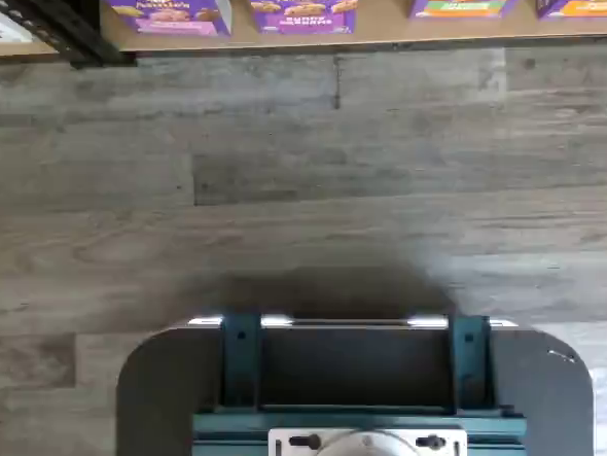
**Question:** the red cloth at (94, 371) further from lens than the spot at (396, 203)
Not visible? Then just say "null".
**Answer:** null

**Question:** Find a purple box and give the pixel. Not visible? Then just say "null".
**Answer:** (164, 2)

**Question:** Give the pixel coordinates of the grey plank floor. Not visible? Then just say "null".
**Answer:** (300, 181)

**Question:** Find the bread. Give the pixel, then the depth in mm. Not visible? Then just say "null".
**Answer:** null

